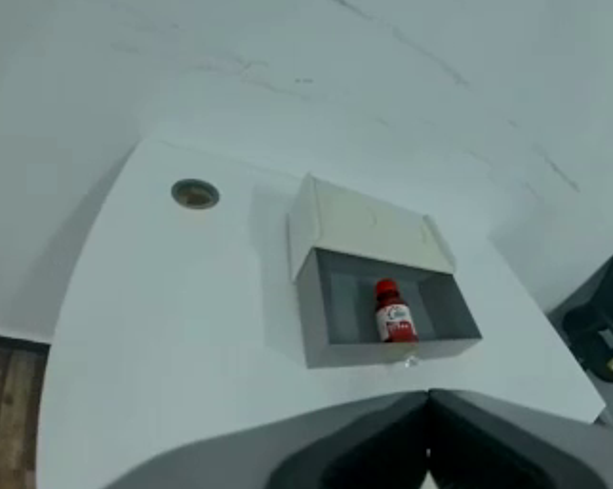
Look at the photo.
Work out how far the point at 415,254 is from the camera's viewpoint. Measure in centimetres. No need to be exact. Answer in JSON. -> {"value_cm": 38}
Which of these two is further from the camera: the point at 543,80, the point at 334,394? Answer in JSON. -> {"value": "point at 543,80"}
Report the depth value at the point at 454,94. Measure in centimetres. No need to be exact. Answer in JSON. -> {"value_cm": 43}
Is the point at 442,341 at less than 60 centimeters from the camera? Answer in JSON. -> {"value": true}
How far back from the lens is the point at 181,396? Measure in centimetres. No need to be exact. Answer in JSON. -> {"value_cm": 23}
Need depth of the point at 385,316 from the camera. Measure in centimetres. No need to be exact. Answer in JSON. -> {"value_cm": 33}
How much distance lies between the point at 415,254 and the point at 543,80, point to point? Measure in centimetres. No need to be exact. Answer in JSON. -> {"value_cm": 46}
